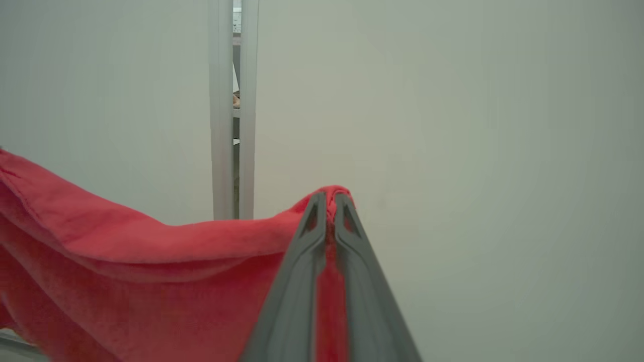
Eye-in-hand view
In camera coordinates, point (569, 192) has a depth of 17.9 in.
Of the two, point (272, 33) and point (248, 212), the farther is point (248, 212).
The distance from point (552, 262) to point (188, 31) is 32.7 in.
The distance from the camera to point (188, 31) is 17.8 in.
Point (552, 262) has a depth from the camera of 19.0 in.
